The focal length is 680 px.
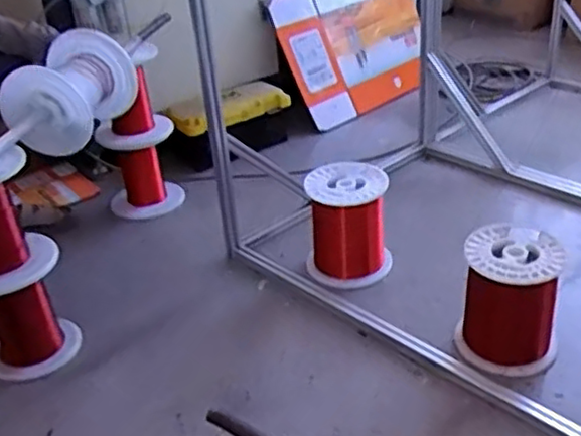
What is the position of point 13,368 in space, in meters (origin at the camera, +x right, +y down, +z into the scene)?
(-0.574, 0.314, 1.462)

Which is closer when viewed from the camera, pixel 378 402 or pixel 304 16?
pixel 378 402

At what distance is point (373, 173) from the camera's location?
5.322 ft

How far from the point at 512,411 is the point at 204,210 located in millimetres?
999

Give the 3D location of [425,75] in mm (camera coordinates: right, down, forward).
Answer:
(423, -446, 2092)

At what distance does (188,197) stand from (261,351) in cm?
69.3

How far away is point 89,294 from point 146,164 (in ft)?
1.655

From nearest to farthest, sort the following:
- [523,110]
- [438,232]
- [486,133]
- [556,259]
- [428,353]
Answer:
[556,259], [428,353], [438,232], [486,133], [523,110]

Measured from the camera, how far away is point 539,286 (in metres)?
1.239

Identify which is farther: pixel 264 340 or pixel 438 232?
pixel 438 232

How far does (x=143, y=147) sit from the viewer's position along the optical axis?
1.938 metres

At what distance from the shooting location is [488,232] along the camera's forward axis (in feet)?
4.393

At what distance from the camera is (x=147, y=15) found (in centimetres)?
207.0

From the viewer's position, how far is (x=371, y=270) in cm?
162.4

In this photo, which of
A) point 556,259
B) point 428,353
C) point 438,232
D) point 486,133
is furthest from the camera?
point 486,133

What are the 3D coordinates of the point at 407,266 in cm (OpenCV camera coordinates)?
(29.1, 12.0, 165.7)

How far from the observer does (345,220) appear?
5.040ft

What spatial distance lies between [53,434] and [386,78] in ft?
5.724

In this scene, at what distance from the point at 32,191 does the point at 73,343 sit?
0.797 meters

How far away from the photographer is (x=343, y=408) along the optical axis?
1299 mm

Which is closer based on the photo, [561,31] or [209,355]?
[209,355]

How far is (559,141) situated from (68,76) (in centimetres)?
152.4

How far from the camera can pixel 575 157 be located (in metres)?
2.097
